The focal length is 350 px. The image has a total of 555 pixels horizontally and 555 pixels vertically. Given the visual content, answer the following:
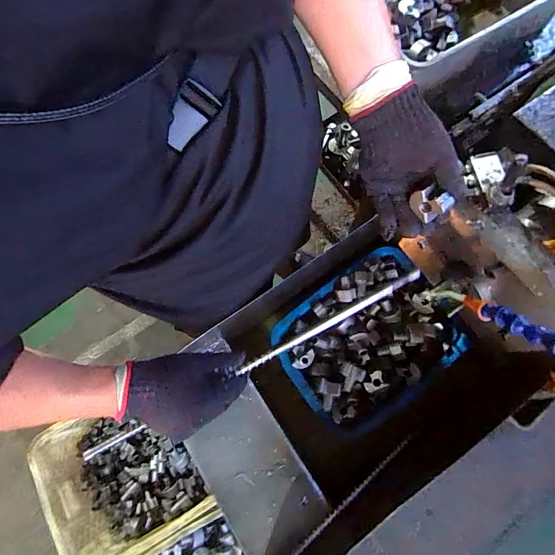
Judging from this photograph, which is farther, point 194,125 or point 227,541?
point 227,541

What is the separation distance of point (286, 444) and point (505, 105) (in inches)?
26.02

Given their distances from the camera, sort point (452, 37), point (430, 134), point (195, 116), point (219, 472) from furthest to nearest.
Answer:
point (452, 37)
point (219, 472)
point (430, 134)
point (195, 116)

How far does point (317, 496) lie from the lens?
0.561 metres

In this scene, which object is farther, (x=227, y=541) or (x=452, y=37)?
(x=227, y=541)

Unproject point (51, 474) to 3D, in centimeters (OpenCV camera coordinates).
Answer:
(-55.2, 47.8, 84.0)

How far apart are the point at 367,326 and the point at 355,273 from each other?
0.106 metres

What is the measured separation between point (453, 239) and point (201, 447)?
514 mm

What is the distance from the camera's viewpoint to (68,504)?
2.765ft

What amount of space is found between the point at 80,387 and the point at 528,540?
1.292 m

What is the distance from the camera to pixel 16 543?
1.173 metres

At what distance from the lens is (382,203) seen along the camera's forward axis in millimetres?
434

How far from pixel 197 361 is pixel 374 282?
386 millimetres

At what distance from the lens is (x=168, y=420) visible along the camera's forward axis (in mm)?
398

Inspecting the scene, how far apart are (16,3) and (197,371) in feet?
1.183

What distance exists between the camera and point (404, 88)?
349mm

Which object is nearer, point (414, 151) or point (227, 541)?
point (414, 151)

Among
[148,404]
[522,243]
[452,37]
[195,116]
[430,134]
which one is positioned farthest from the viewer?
[452,37]

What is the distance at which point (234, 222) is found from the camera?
31.7 centimetres

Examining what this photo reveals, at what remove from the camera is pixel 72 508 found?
847mm

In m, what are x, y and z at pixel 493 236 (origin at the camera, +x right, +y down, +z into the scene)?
(0.285, -0.055, 0.463)

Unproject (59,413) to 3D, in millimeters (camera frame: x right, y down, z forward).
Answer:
(-227, 142, 358)

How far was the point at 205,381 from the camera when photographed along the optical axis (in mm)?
416
